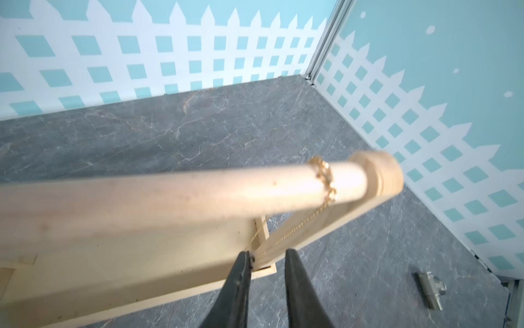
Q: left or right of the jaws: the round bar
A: left
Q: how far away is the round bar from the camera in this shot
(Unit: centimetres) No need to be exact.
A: 4 cm
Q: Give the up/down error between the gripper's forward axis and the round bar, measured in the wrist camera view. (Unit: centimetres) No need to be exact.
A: 6 cm up
